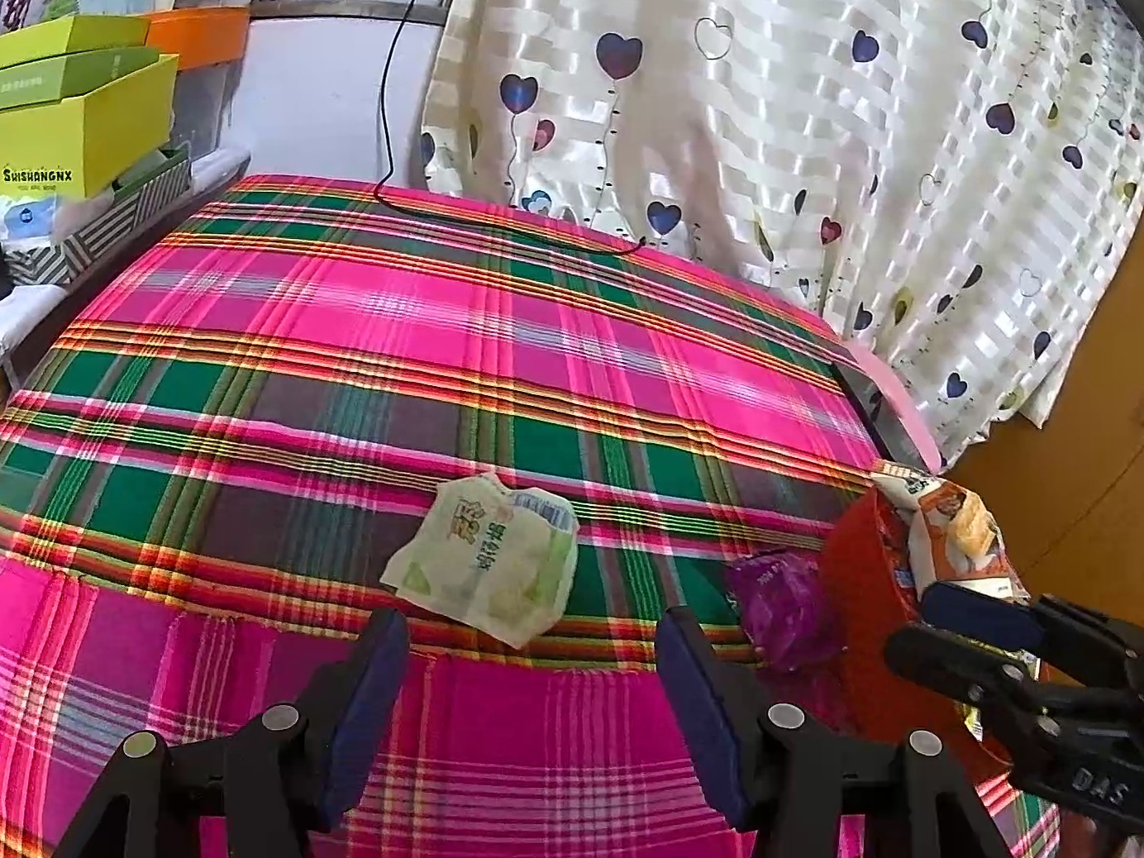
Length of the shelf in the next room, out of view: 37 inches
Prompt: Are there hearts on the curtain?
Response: Yes, the curtain has a heart pattern.

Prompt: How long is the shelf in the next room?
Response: The shelf in the next room is 37 inches long.

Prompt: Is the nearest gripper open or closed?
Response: The nearest gripper is open.

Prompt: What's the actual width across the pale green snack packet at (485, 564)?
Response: Probably around 6.2 centimeters.

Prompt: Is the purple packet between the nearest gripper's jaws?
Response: No, it's off to the right.

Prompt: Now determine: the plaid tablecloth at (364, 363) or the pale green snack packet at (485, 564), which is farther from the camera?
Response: The plaid tablecloth, I'd say.

